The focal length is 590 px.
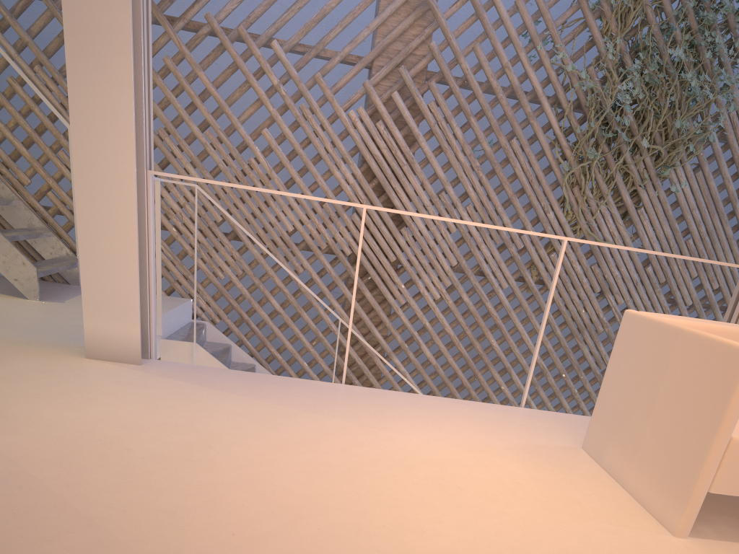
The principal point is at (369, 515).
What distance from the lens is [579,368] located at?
10.9 feet

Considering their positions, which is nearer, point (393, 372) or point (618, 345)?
point (618, 345)

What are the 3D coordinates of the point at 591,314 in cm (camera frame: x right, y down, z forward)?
(119, -108, 319)

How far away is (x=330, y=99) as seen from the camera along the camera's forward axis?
2.59 metres

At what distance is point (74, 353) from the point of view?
1.67 m

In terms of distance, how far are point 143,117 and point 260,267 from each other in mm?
2969

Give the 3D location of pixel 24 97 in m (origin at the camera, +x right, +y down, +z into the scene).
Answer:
(-1.41, -1.72, 2.43)

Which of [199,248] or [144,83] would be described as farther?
[199,248]

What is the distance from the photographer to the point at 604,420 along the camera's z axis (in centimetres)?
144

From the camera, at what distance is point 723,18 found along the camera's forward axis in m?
2.67

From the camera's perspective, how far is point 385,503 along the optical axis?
1061 millimetres

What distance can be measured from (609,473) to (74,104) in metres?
1.52

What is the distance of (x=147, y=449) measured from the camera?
44.5 inches

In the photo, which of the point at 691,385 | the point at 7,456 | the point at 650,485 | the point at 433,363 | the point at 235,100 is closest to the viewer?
the point at 7,456

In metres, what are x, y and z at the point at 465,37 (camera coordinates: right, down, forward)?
(0.61, -3.03, 3.76)

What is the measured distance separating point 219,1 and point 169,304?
7.95ft

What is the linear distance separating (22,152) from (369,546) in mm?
2691

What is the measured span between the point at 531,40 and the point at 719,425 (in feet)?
8.47

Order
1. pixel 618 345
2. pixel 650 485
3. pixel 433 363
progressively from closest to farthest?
pixel 650 485 < pixel 618 345 < pixel 433 363

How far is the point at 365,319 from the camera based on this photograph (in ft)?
9.94

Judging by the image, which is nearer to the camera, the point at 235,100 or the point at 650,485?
the point at 650,485

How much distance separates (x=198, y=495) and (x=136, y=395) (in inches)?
22.4

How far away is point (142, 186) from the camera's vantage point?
5.04ft
